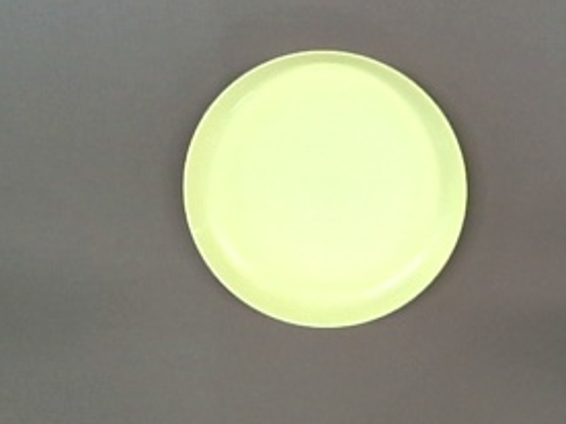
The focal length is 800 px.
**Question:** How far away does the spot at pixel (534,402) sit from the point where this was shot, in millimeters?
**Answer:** 546

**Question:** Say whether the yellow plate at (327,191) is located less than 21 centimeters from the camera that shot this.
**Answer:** No

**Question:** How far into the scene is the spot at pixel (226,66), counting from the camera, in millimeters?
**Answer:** 519

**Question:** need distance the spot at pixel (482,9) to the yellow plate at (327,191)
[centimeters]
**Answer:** 15.6

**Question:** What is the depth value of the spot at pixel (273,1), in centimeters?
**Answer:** 50.6

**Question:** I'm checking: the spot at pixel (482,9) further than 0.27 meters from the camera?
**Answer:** Yes

